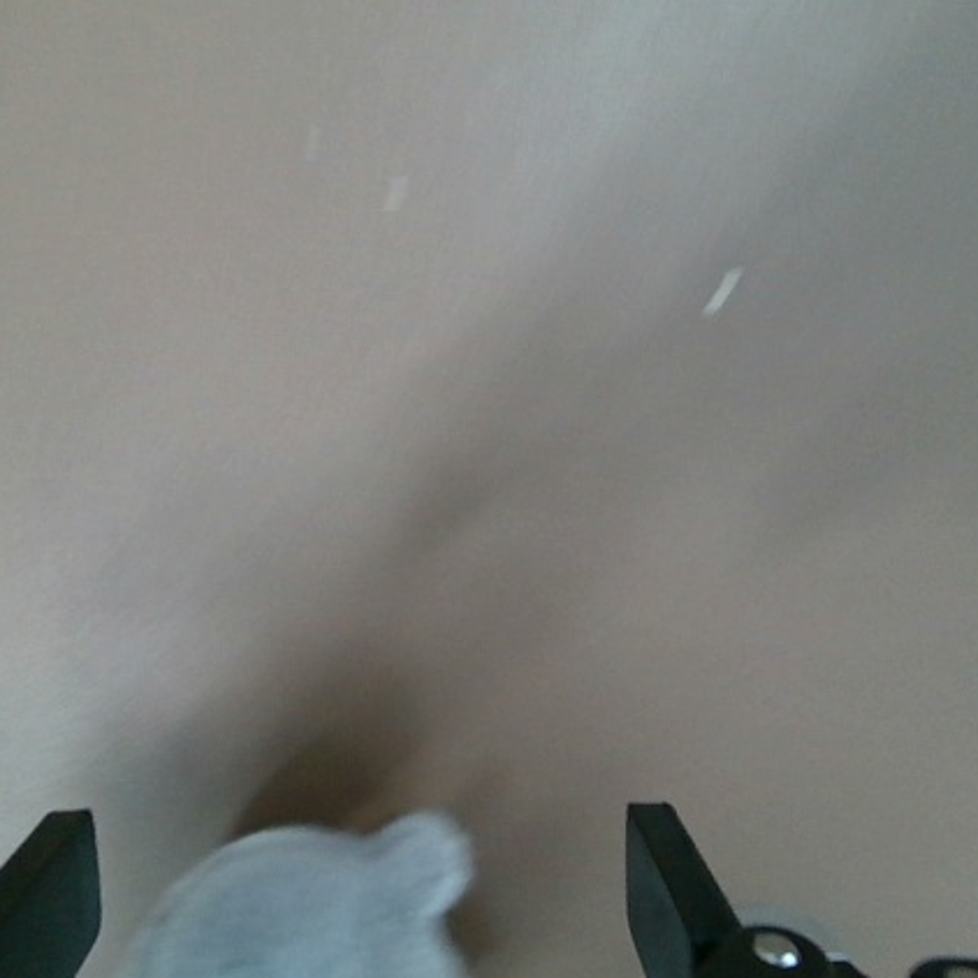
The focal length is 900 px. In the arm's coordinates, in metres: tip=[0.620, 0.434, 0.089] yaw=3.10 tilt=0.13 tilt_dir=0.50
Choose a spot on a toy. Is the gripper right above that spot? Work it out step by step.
Toy: at (300, 937)
Going straight down, the gripper lands at: (416, 648)
Error right in the picture ≈ -0.021 m
Error up in the picture ≈ -0.047 m
Picture right, in the arm's axes = (cos(yaw), sin(yaw)) = (cos(3.10), sin(3.10)) = (-0.999, 0.042)
Picture up, in the arm's axes = (-sin(yaw), cos(yaw)) = (-0.042, -0.999)
Move = error right · picture right + error up · picture up = -0.021 · (-0.999, 0.042) + (-0.047) · (-0.042, -0.999) = (0.023, 0.046) m
Target = tip + move = (0.620, 0.434) + (0.023, 0.046) = (0.643, 0.480) m
Distance to move = √(0.023² + 0.046²) = 0.051 m
Lined up (within 0.02 m)? 0.051 ≥ 0.02, so no
